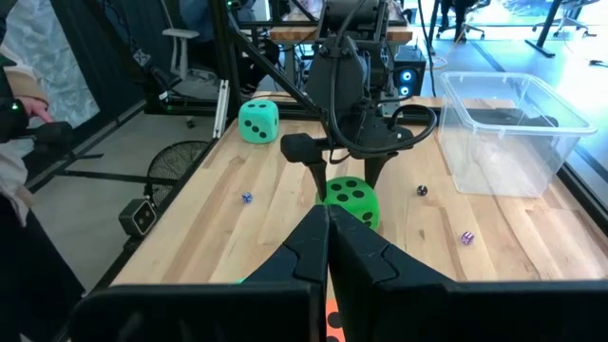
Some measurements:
jaw tip to the green die at (351, 194) distance - 35.0 cm
